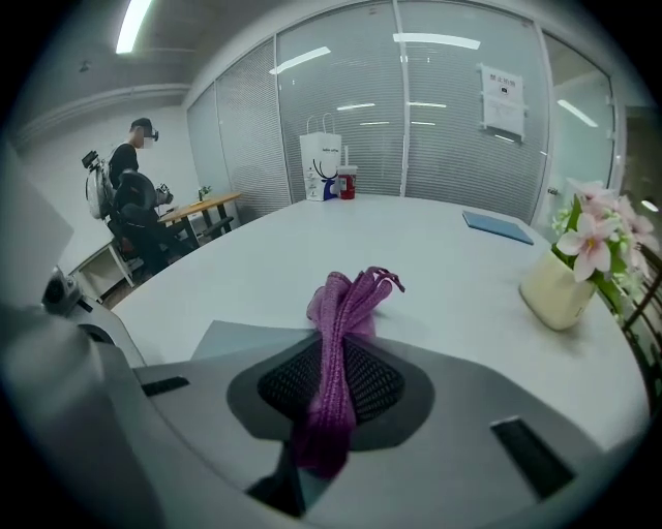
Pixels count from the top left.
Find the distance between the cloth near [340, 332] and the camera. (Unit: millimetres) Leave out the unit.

101

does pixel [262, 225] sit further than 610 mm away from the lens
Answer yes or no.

no

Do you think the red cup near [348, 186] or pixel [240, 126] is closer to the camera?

red cup near [348, 186]

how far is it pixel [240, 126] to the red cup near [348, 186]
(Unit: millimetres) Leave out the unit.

1905

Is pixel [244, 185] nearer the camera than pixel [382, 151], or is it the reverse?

pixel [382, 151]

